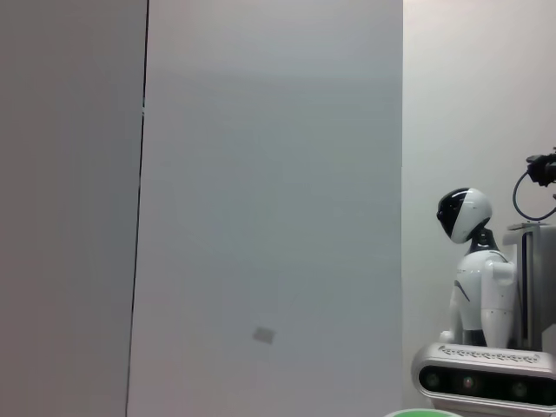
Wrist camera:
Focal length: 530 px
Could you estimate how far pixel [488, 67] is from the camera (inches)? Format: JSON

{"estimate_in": 104.0}

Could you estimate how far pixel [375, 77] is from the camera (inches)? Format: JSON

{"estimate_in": 32.3}

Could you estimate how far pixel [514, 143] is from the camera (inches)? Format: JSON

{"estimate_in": 101.4}

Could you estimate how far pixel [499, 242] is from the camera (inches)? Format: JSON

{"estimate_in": 87.0}

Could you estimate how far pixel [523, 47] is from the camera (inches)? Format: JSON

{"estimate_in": 104.0}

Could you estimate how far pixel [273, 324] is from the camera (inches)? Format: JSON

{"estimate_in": 30.8}

